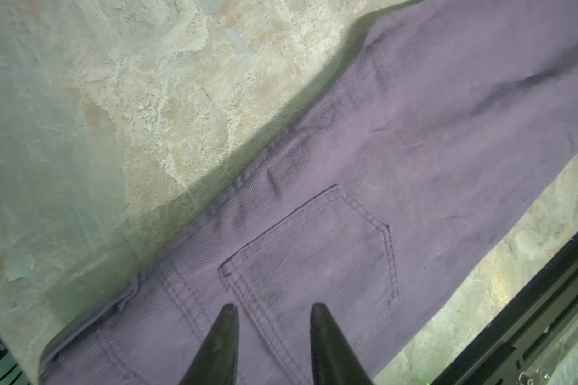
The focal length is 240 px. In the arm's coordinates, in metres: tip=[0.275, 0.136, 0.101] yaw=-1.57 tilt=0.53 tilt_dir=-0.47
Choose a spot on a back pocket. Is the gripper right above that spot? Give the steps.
Back pocket: pixel (324, 254)
Where the gripper would land: (245, 248)
Gap right in the image ~ 0.065 m
Gap up in the image ~ -0.011 m
Image right, in the arm's axes = (cos(yaw), sin(yaw)) = (cos(-1.57), sin(-1.57)) = (0.001, -1.000)
Image up, in the arm's axes = (-sin(yaw), cos(yaw)) = (1.000, 0.001)
Move = gap right * image right + gap up * image up = 0.065 * (0.001, -1.000) + (-0.011) * (1.000, 0.001) = (-0.011, -0.065) m
Target = tip + move = (0.275, 0.136) + (-0.011, -0.065) = (0.264, 0.071) m
Distance to move = sqrt((-0.011)**2 + (-0.065)**2) = 0.066 m
Lined up (within 0.02 m)? 0.066 >= 0.02, so no
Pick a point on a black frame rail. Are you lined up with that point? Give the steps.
Black frame rail: pixel (545, 309)
Where the gripper would land: (245, 248)
Gap right in the image ~ 0.362 m
Gap up in the image ~ -0.103 m
Image right, in the arm's axes = (cos(yaw), sin(yaw)) = (cos(-1.57), sin(-1.57)) = (0.001, -1.000)
Image up, in the arm's axes = (-sin(yaw), cos(yaw)) = (1.000, 0.001)
Move = gap right * image right + gap up * image up = 0.362 * (0.001, -1.000) + (-0.103) * (1.000, 0.001) = (-0.103, -0.362) m
Target = tip + move = (0.275, 0.136) + (-0.103, -0.362) = (0.172, -0.226) m
Distance to move = sqrt((-0.103)**2 + (-0.362)**2) = 0.376 m
Lined up (within 0.02 m)? 0.376 >= 0.02, so no
